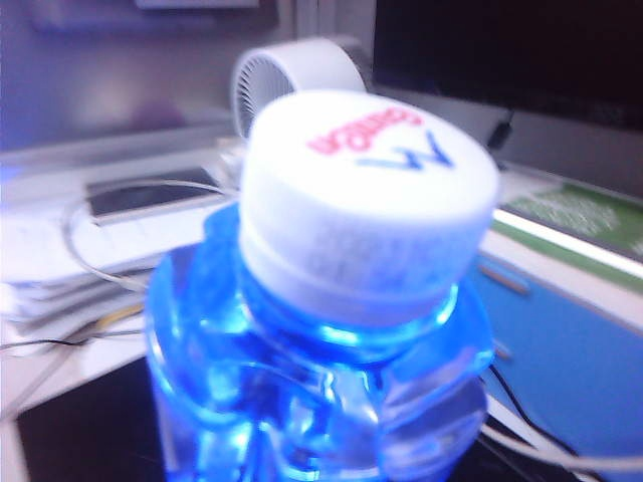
Q: Looking at this photo, what's the depth of the spot at (170,229)?
A: 58.6 centimetres.
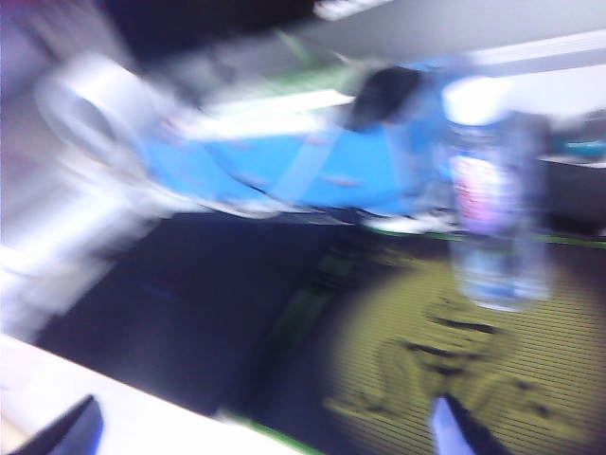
Q: Looking at this photo, what's the depth of the spot at (458,35)?
A: 57.0 centimetres.
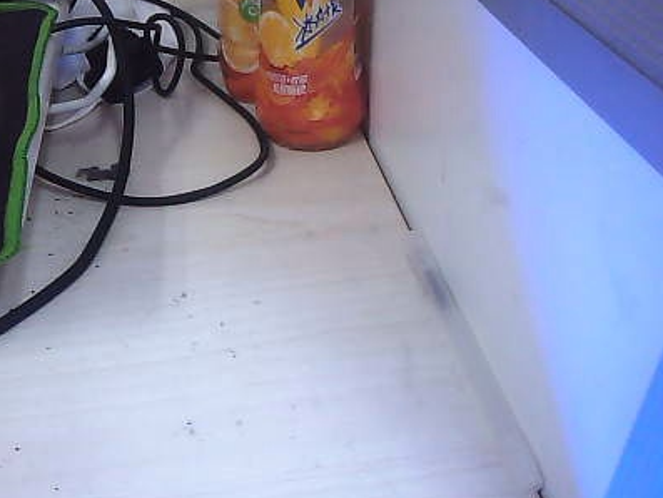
Q: Looking at this photo, what's the depth of the spot at (329,483)?
A: 26.6 centimetres.
